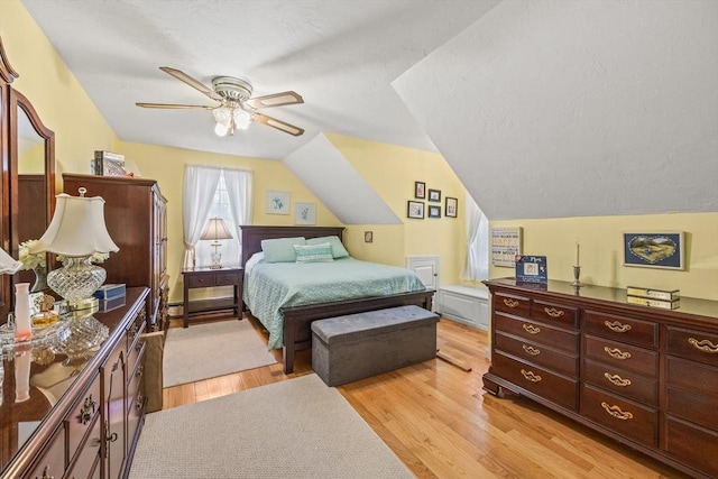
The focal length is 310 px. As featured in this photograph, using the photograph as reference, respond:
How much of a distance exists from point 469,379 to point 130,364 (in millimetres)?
2302

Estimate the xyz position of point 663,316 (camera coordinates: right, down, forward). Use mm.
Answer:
(1494, 380, 1508)

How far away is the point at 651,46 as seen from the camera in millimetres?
1370

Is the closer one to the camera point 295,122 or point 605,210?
point 605,210

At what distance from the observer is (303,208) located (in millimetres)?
4977

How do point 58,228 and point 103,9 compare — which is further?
point 103,9

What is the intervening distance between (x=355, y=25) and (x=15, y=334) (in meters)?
1.96

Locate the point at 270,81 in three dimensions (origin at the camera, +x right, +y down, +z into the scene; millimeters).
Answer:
(-660, -1185, 2303)

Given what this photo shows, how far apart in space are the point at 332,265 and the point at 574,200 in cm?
259

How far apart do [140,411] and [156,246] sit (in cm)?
122

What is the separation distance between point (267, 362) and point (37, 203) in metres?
1.94

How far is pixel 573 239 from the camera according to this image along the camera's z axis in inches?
91.2

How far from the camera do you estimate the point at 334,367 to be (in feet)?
7.75

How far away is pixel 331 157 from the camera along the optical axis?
3844 mm

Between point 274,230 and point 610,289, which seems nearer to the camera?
point 610,289

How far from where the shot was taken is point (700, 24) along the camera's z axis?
4.05ft

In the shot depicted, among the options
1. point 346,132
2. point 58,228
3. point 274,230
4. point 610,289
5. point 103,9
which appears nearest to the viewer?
point 58,228

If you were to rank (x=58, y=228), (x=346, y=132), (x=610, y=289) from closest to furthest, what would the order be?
(x=58, y=228) < (x=610, y=289) < (x=346, y=132)

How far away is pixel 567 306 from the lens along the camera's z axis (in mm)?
1869

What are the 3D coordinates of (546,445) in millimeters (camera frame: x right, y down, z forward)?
(1065, 1170, 1743)

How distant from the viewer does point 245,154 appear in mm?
4414

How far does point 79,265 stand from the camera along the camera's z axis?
1.46 metres

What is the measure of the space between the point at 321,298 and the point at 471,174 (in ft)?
5.53
